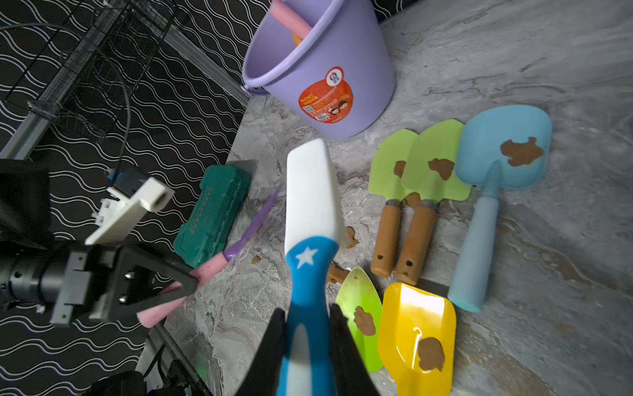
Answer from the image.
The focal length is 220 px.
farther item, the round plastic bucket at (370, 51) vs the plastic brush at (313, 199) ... round plastic bucket
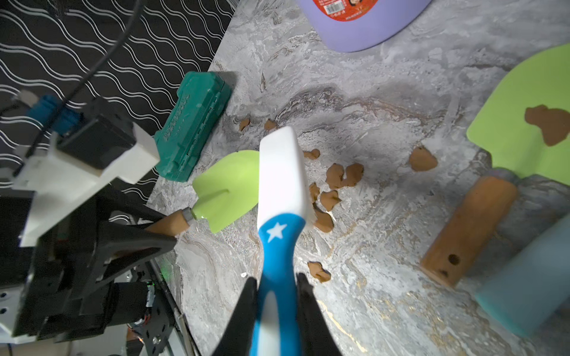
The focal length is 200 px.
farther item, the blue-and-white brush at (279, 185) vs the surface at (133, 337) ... surface at (133, 337)
